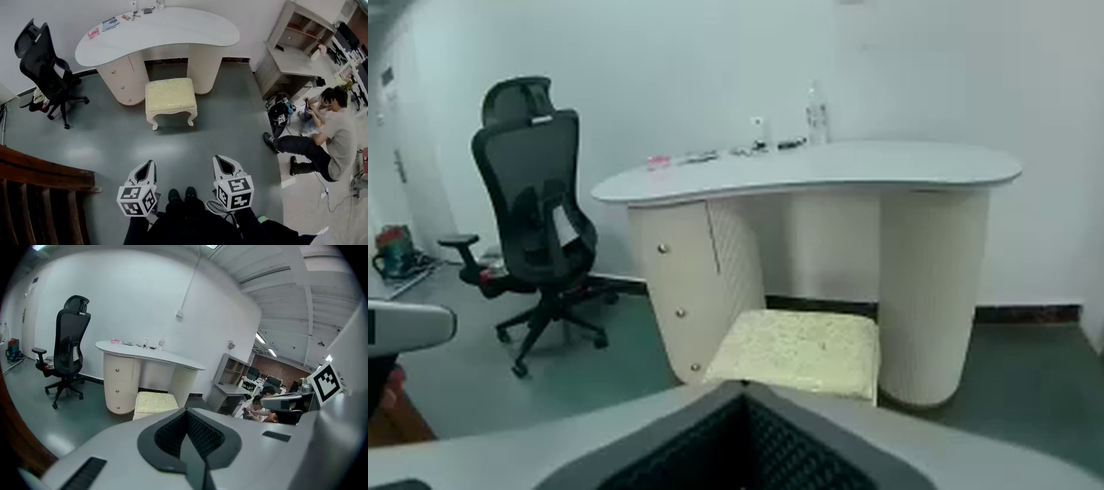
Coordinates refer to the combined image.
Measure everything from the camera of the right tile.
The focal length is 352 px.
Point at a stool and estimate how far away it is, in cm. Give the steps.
Location: (805, 350)
Endpoints: (722, 341), (878, 361)
Span in the image = √((878 − 722)² + (361 − 341)²) = 157 px
Actual span ≈ 33.7 cm
Distance from the camera = focal length × actual span ÷ span in the image = 352 × 33.7 ÷ 157 = 75.6 cm
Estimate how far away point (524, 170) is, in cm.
117.2
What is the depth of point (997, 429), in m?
0.81
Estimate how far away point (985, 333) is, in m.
1.17
